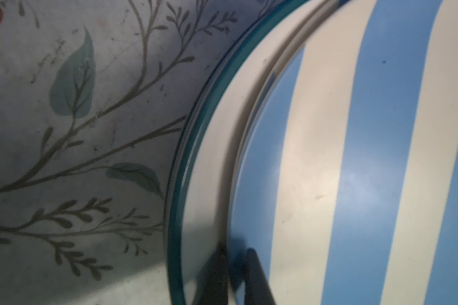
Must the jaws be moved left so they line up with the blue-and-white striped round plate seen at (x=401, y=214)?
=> no
